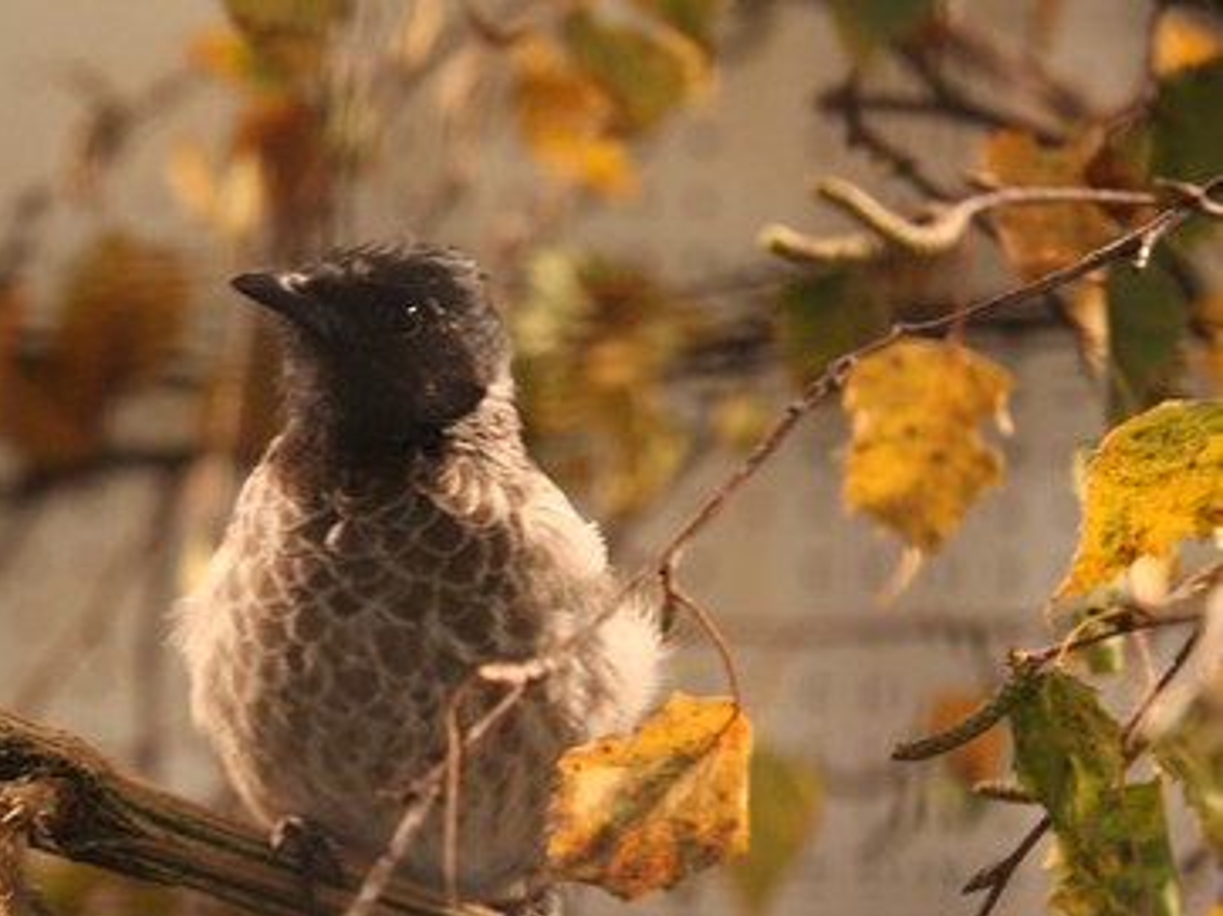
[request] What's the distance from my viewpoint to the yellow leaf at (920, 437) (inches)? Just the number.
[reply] 23.7
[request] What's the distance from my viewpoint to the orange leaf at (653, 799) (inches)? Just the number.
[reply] 21.1
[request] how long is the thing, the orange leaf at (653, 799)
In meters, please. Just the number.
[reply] 0.039
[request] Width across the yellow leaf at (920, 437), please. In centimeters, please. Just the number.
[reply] 2.6
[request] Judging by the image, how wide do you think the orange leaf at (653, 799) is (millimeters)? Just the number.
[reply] 25
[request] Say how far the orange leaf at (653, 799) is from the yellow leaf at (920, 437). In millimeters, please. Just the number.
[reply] 100
